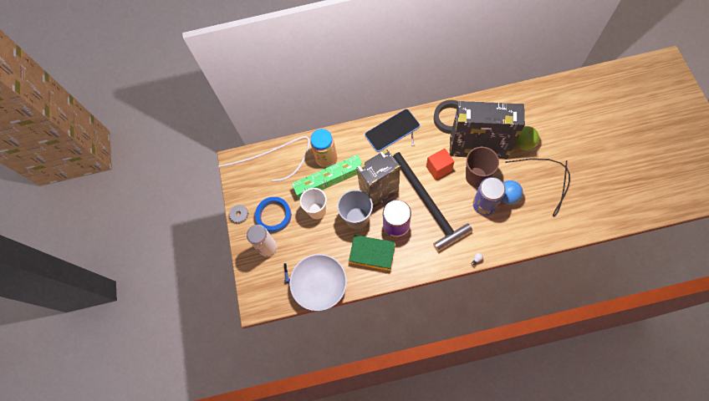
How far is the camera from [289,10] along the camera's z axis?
1483 millimetres

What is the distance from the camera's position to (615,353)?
2075mm

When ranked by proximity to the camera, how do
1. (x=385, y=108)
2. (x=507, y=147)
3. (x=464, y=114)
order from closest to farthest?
1. (x=464, y=114)
2. (x=507, y=147)
3. (x=385, y=108)

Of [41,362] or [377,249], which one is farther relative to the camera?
[41,362]

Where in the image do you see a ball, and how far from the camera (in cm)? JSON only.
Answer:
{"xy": [512, 192], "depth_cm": 133.9}

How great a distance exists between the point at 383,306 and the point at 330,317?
0.237 metres

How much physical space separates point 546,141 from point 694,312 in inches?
50.04

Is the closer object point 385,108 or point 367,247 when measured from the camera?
point 367,247

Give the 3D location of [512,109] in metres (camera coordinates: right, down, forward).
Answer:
(0.402, -0.230, 1.271)

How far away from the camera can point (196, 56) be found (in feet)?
5.100

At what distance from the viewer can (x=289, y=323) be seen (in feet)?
7.230

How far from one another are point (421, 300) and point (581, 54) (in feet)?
4.015

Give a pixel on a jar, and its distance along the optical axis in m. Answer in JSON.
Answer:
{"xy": [323, 148], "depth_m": 1.352}

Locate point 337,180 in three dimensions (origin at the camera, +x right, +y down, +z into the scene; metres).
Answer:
(-0.049, -0.056, 1.433)

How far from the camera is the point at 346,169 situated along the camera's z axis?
1417 millimetres

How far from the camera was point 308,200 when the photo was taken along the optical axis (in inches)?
54.88

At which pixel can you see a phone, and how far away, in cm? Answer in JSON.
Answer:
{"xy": [392, 130], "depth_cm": 149.1}

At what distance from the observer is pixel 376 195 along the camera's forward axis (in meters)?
1.346

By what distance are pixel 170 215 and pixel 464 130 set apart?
1.639m

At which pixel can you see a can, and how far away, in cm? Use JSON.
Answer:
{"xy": [396, 218], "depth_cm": 128.5}

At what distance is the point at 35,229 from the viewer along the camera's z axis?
96.19 inches
